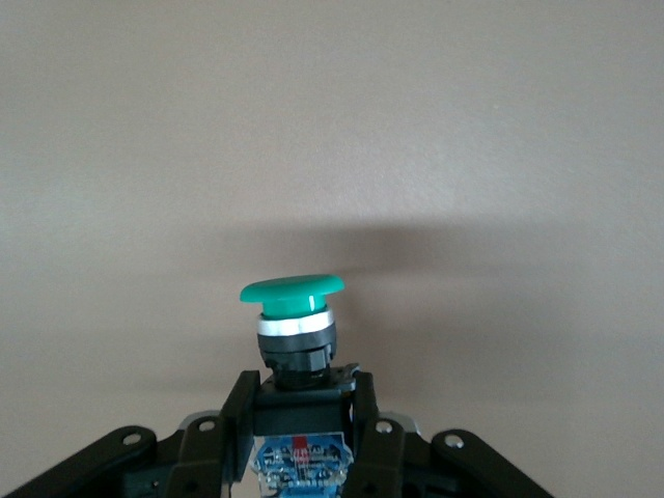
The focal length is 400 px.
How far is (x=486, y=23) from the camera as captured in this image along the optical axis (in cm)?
22.2

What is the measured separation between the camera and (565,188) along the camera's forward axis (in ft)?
0.735

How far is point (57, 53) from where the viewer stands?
26.0cm

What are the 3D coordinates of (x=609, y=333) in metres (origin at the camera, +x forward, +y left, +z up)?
(0.228, -0.158, -0.048)

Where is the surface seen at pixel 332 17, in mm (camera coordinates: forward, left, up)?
(233, 1, 137)

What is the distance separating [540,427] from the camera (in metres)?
0.239

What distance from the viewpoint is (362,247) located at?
243 millimetres

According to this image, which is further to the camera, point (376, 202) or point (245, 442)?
point (376, 202)

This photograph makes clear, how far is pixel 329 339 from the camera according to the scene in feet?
0.495

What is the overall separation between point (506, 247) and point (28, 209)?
314 millimetres

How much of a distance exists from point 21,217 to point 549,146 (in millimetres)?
342

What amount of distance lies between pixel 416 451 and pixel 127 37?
0.929 feet

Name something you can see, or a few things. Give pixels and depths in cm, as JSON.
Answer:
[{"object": "button", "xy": [295, 297], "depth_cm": 14.7}]

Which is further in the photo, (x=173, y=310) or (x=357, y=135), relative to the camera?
(x=173, y=310)

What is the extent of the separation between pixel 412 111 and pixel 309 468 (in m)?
0.190

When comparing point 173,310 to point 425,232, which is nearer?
point 425,232

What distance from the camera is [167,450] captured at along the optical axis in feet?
0.372

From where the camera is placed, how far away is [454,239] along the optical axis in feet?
0.772
